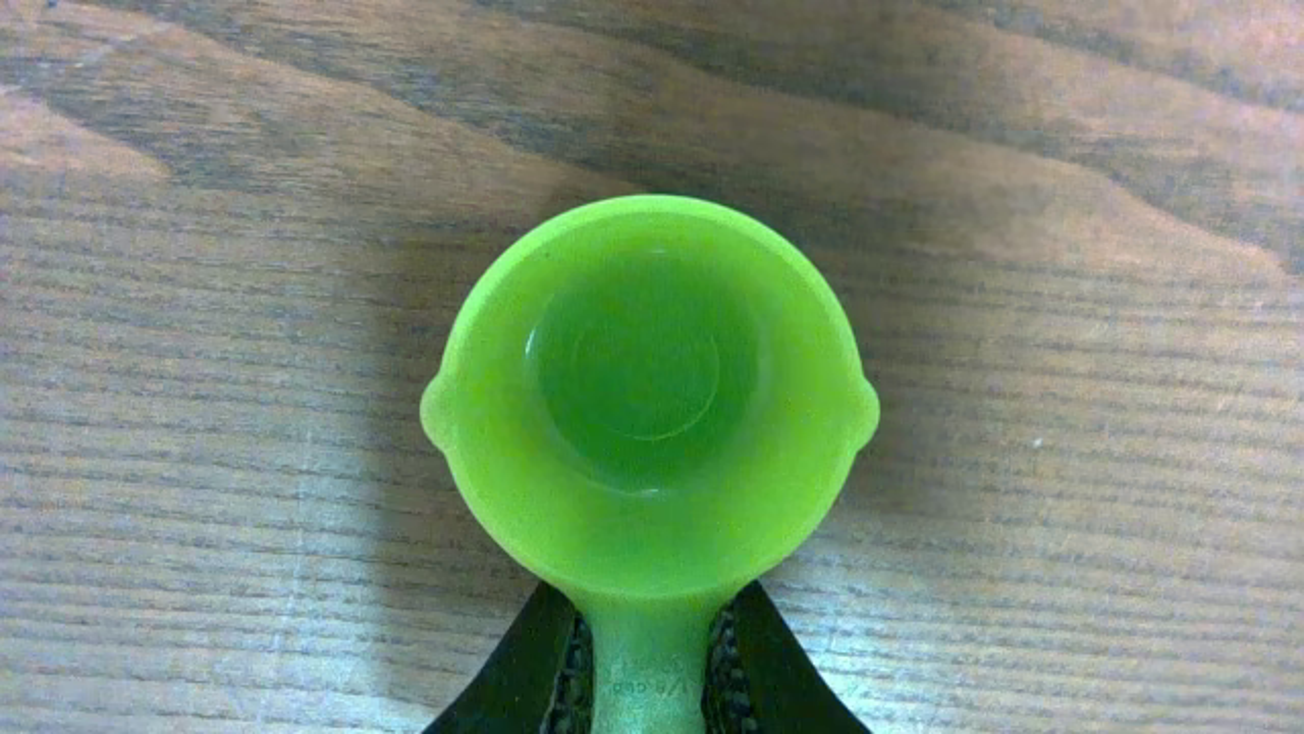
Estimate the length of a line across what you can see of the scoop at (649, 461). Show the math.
True size ≈ 4.5 cm
Edge pixels: (447, 346), (796, 545)
Size in pixels = √((796 - 447)² + (545 - 346)²) = 402 px
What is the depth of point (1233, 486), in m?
0.101
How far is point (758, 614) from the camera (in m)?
0.076
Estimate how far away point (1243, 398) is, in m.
0.100
